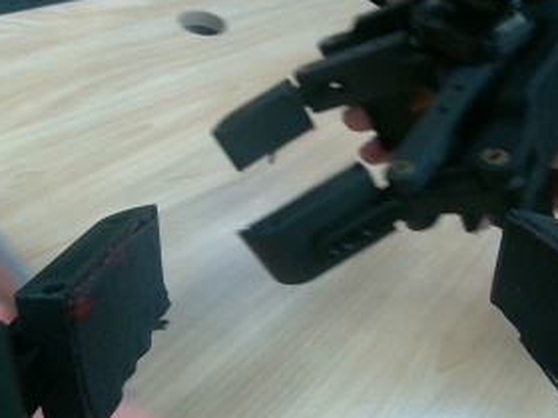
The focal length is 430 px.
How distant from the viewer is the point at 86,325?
0.069 meters

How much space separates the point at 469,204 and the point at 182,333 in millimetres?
185

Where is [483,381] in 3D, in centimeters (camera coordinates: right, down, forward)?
(13.3, 11.2, 27.4)

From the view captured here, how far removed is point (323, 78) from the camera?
7.02 inches

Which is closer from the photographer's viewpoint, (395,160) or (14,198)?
(395,160)

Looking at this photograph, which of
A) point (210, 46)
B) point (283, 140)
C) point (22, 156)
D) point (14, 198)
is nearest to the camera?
point (283, 140)

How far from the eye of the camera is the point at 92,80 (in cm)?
37.6

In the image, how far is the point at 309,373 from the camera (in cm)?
25.4

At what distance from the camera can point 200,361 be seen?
0.805ft

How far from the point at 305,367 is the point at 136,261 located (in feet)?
0.637

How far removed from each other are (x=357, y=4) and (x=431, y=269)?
16.24 inches

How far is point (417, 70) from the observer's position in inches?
6.63

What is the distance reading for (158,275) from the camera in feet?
0.317

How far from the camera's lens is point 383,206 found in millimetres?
126

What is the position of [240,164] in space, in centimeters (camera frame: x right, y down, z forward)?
(-1.7, -1.9, 19.0)

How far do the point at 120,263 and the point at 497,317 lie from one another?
30.4 centimetres

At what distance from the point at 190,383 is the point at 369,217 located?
16.3 cm

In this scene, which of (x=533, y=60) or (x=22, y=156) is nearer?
(x=533, y=60)

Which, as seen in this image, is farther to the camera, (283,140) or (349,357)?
(349,357)

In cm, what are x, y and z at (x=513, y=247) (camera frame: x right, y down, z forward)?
(5.0, 0.8, 9.1)

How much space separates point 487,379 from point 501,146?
0.695ft

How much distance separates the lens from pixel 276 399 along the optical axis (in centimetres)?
24.1

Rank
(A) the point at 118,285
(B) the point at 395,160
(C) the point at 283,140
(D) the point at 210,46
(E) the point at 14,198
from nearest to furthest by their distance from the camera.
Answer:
1. (A) the point at 118,285
2. (B) the point at 395,160
3. (C) the point at 283,140
4. (E) the point at 14,198
5. (D) the point at 210,46
